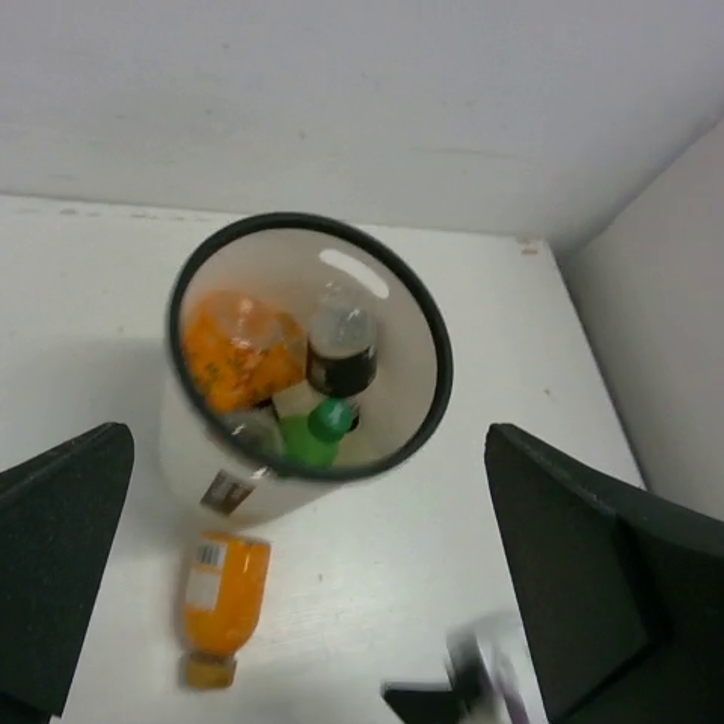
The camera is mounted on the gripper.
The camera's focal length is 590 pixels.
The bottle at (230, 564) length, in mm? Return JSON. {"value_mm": 120}
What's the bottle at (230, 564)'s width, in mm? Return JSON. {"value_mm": 60}
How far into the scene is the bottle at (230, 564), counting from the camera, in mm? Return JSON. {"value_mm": 471}
